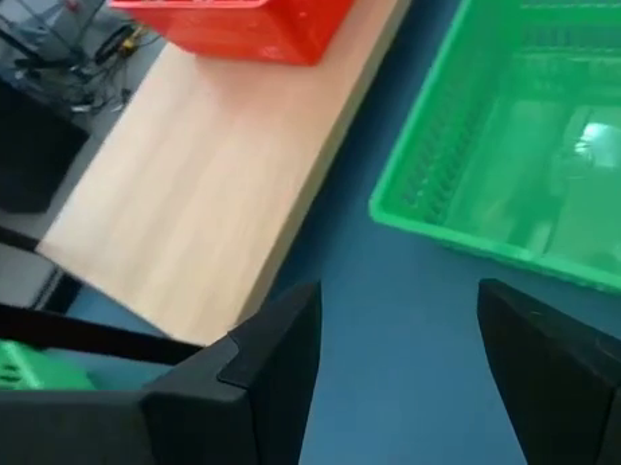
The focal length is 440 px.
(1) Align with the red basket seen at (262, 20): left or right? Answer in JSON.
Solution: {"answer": "left"}
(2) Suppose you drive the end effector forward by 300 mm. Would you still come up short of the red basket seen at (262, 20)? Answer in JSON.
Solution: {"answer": false}
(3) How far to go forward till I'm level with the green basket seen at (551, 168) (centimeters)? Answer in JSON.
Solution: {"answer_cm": 12.3}
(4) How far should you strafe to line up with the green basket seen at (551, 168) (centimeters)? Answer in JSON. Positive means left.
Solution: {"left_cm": -8.8}
